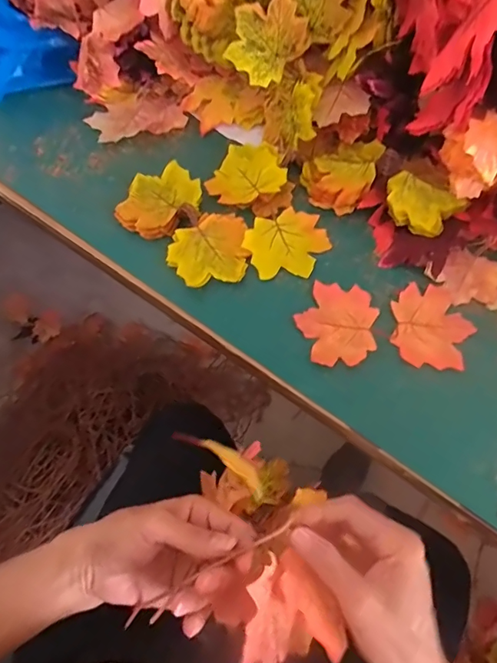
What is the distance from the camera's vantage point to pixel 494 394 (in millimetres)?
414

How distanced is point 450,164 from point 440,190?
5.3 centimetres

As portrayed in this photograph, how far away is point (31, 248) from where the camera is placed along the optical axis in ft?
3.73

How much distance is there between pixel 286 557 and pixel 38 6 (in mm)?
711

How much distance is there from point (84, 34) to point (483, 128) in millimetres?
490

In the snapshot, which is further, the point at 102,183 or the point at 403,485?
the point at 403,485

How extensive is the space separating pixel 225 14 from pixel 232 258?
291 mm

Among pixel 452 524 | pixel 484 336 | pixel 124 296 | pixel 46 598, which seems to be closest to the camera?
pixel 46 598

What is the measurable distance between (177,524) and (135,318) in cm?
88.4

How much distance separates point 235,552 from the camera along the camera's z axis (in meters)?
0.33

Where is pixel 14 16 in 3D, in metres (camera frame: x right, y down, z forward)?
(-0.291, -0.393, 0.546)

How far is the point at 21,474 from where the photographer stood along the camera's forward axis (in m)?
0.98

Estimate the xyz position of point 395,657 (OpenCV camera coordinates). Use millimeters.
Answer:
(95, 206, 297)

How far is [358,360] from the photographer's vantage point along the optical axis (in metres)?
0.43

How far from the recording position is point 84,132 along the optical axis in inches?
21.96

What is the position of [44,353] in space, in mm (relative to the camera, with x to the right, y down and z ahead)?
(-494, 48, 1125)

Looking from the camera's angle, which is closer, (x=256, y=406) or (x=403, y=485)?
(x=403, y=485)

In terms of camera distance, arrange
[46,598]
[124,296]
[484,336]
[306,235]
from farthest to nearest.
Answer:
[124,296] → [306,235] → [484,336] → [46,598]

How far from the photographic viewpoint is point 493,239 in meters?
0.46

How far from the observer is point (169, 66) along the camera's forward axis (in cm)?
53.4

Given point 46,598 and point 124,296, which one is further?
point 124,296

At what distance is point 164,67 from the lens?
52.7 cm

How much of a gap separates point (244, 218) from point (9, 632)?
0.41 metres
